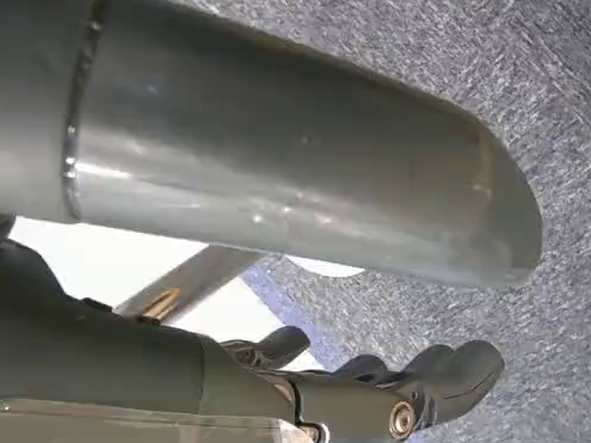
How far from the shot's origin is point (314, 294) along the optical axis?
1109 millimetres

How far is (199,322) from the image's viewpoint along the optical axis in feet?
3.884

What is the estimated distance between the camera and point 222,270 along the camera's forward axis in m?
0.758

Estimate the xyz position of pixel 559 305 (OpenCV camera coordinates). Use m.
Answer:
(0.400, 0.127, 0.737)

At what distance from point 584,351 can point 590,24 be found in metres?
0.487

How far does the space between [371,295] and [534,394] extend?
34.3 cm

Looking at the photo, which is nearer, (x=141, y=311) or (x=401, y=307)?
(x=141, y=311)

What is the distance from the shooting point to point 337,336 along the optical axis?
3.722 feet

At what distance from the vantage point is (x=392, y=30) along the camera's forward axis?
69.5cm

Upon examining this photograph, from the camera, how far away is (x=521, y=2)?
1.879ft

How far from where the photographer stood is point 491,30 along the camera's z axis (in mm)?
611

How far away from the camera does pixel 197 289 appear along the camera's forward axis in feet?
2.430

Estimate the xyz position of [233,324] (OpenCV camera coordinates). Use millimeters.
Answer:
(-139, 238, 1218)

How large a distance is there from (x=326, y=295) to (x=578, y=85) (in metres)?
0.656

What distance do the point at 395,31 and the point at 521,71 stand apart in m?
0.179

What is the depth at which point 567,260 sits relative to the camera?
27.34 inches

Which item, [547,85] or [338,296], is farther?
[338,296]

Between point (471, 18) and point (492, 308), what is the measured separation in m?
0.460

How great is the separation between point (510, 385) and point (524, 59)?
0.577 m

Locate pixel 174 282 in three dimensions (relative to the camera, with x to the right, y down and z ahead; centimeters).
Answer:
(-16.3, 8.4, 73.6)
